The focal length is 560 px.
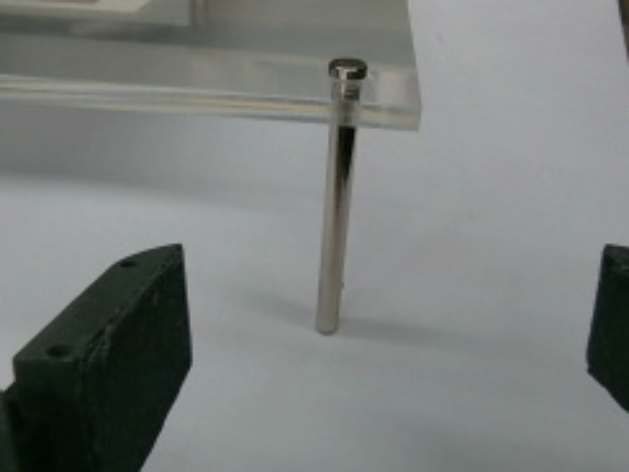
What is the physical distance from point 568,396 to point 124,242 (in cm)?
13.4

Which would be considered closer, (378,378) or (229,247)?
(378,378)

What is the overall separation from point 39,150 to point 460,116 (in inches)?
6.07

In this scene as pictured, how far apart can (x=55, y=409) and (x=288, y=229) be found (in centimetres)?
11.6

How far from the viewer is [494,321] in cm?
15.5

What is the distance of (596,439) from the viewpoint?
0.436 ft

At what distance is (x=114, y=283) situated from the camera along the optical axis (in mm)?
82

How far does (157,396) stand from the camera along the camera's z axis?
3.28 inches

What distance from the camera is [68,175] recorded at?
0.19 m

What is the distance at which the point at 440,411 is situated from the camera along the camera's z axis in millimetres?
138

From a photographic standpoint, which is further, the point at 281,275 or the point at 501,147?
the point at 501,147

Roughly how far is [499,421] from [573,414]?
0.064ft

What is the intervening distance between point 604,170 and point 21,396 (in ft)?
0.64

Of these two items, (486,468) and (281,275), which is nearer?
(486,468)

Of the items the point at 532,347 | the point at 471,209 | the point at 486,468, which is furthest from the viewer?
the point at 471,209

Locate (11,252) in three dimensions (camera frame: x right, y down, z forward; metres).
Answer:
(-0.090, 0.005, 0.169)

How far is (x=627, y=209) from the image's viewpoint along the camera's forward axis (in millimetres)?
184

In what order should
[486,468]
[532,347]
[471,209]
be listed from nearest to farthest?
[486,468] < [532,347] < [471,209]

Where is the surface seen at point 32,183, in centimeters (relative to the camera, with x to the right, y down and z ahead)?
(-9.3, -1.7, 18.8)

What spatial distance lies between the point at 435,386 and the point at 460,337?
1.7cm

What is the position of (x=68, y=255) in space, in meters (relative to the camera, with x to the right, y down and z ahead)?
(-0.073, 0.006, 0.169)

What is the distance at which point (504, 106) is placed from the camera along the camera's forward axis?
0.718 feet

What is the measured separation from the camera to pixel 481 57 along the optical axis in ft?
0.79
